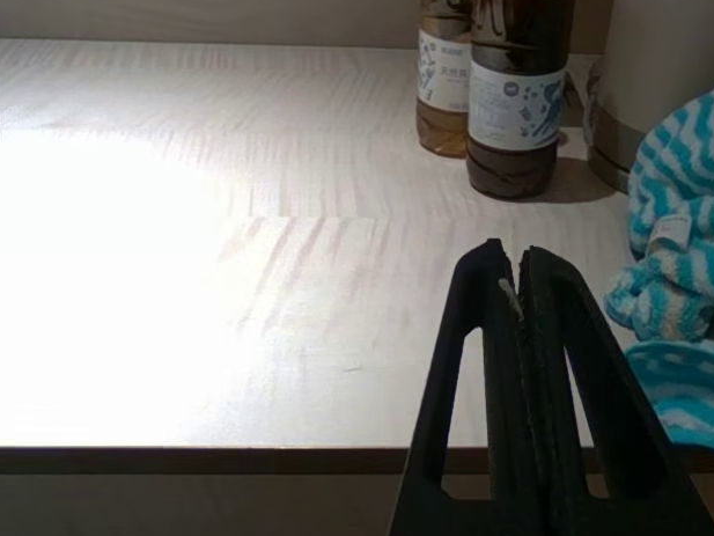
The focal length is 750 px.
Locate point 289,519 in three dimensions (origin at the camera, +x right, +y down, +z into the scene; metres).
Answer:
(-0.033, 0.126, 0.378)

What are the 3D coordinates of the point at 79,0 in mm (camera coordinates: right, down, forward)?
(-264, -257, 775)

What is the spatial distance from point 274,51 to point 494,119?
1.129ft

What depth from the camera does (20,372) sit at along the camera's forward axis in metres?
0.399

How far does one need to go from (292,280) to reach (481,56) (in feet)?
0.608

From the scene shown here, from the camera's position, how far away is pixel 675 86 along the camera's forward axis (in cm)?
46.0

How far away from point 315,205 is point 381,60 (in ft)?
0.904

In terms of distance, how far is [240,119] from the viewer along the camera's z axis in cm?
63.7

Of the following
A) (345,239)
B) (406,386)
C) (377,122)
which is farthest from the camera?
(377,122)

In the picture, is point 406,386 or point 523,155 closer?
point 406,386

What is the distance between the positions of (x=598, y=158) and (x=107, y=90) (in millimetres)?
426

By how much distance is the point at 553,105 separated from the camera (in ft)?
1.585

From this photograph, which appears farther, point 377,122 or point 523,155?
point 377,122

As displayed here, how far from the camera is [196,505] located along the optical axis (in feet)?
1.229

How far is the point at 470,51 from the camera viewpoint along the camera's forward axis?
1.706 feet

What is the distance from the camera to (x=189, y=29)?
780 mm

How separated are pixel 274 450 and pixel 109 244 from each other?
0.206 meters

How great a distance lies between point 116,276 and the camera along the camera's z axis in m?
0.464

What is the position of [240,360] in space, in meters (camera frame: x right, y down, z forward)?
(-0.060, 0.049, 0.400)

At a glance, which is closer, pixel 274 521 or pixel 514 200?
pixel 274 521

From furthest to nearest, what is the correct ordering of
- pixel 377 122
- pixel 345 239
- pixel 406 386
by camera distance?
pixel 377 122
pixel 345 239
pixel 406 386

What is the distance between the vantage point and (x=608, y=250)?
18.32 inches

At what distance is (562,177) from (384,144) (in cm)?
14.3
